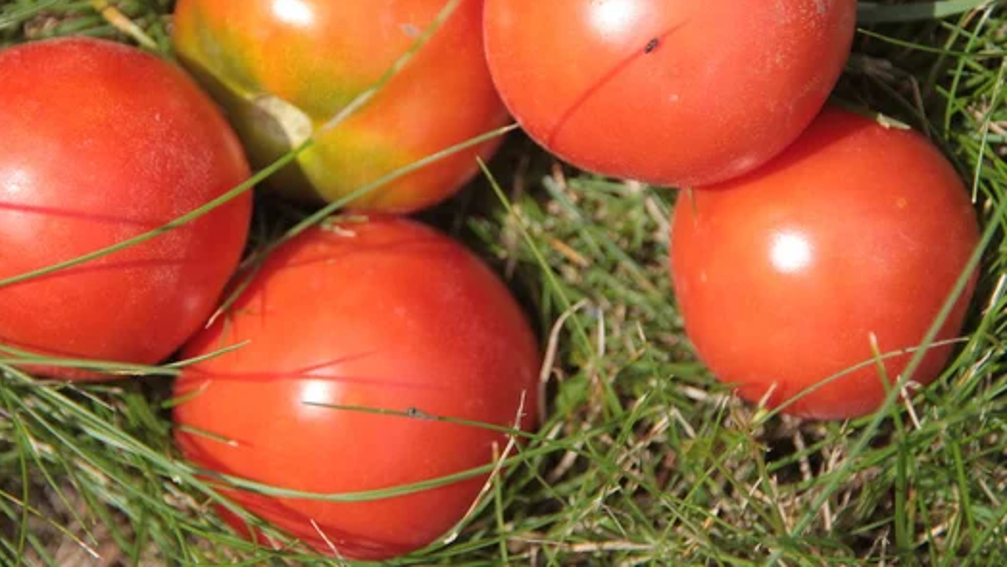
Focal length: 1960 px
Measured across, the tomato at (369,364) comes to 0.064 meters.
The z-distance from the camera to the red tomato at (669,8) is 0.320 meters.
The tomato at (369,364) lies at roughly 0.350 meters from the camera.
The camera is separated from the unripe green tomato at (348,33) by 0.350 meters.
